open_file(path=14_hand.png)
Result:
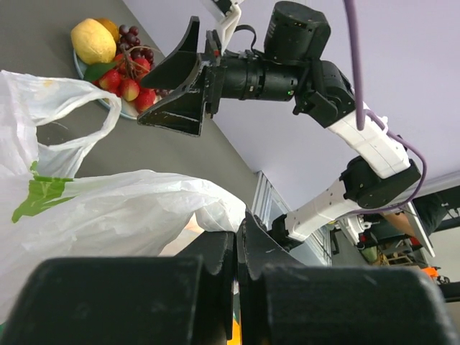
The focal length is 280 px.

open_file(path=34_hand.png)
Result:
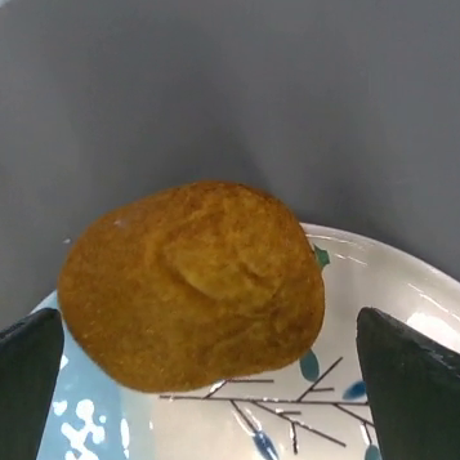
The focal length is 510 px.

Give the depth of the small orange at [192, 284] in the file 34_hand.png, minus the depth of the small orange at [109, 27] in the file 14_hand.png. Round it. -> -46 cm
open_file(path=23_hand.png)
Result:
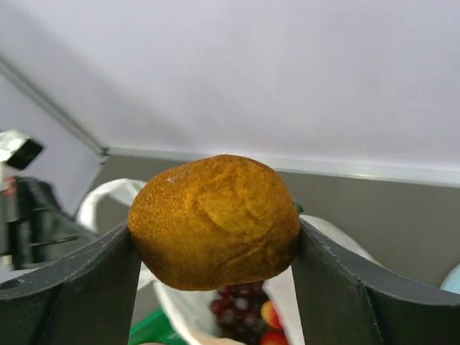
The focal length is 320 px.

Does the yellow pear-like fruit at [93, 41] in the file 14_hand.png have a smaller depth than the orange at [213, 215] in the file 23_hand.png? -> no
